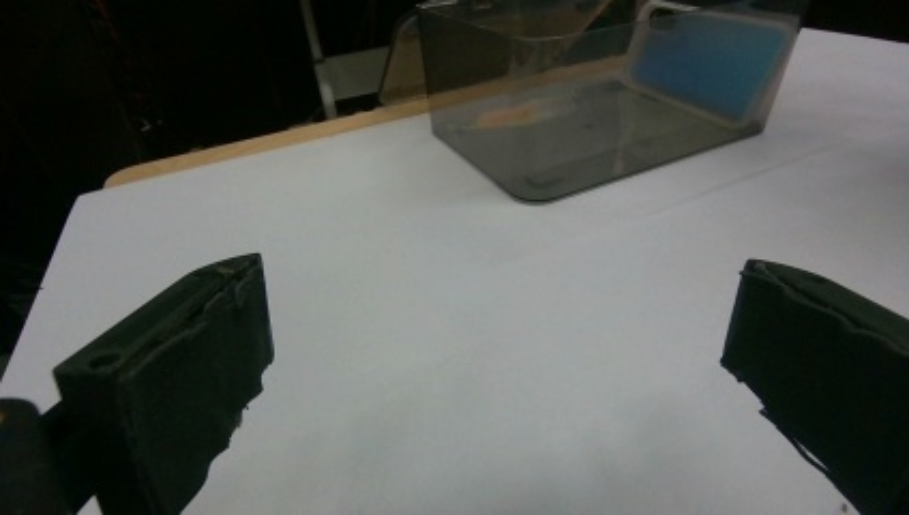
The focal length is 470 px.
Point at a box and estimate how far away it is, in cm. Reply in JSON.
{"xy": [586, 91], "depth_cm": 26.2}
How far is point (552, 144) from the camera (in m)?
0.27
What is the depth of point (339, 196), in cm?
32.6
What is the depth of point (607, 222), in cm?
27.7
